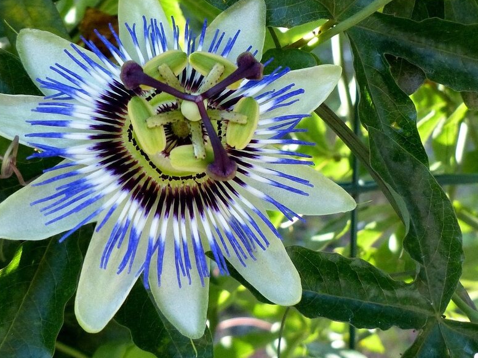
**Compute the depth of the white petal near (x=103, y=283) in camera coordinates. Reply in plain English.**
About 8.9 in from the camera.

